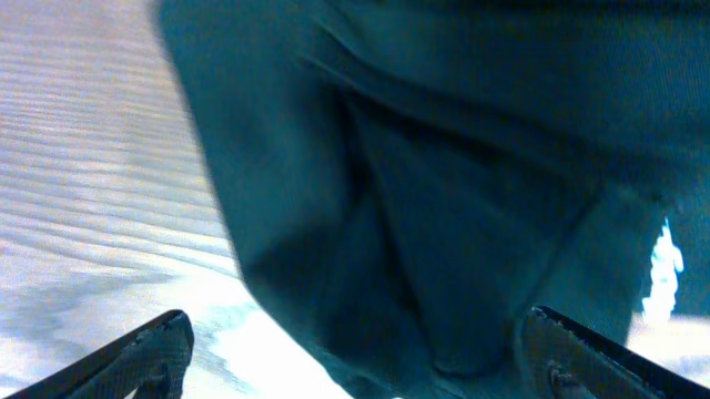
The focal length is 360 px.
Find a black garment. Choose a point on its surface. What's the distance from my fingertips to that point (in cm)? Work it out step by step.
Where the fingertips would meet: pixel (354, 327), depth: about 9.5 cm
Black garment: pixel (455, 143), depth: about 16.0 cm
Ahead = object depth - fingertip depth = 16.0 - 9.5 = 6.5 cm
Right of the fingertips: about 4.4 cm
Down from the fingertips: about -5.9 cm
Straight-line distance = sqrt(ahead^2 + right^2 + down^2) = sqrt(6.5^2 + 4.4^2 + (-5.9)^2) = 9.8 cm
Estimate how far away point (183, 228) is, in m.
0.18
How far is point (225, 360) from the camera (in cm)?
18.4
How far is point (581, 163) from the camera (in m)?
0.15
